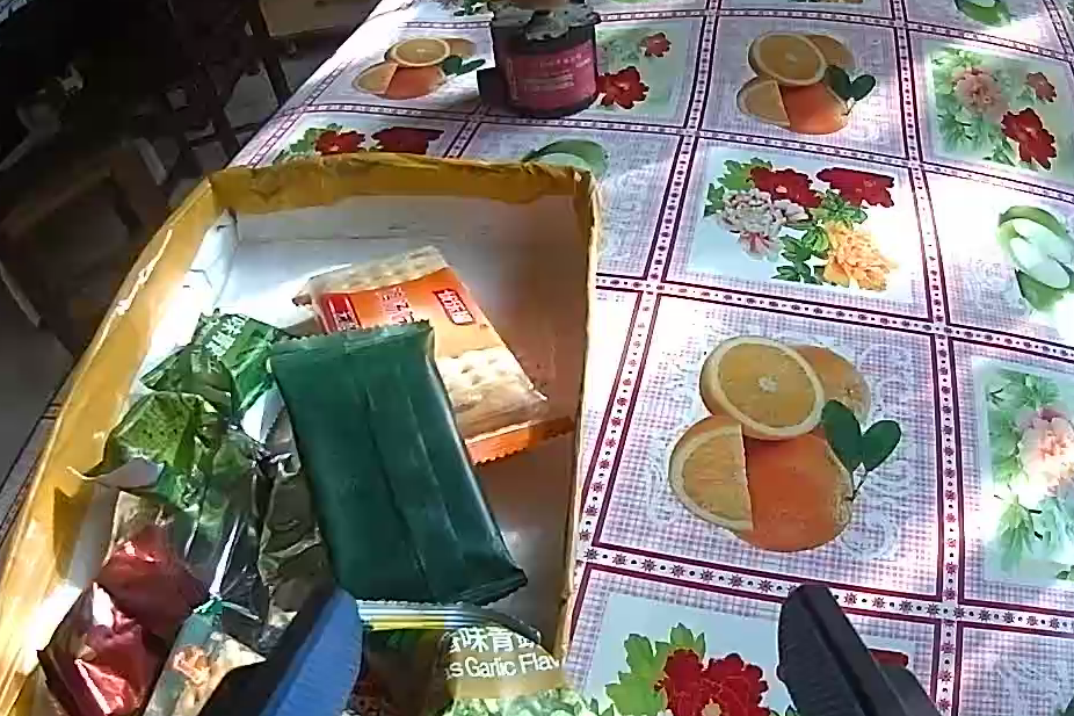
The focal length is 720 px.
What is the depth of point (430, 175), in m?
0.296
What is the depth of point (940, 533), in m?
0.214
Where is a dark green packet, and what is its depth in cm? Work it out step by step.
Pixel: (409, 532)
Edge pixels: (314, 496), (463, 446)
Span in the image = sqrt((463 - 314)^2 + (496 - 446)^2) = 157 px
True span ≈ 4.4 cm
Distance = focal length * true span / span in the image = 720 * 4.4 / 157 = 20.2 cm
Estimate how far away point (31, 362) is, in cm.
137.9
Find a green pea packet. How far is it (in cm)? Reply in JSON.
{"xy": [506, 710], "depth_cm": 15.1}
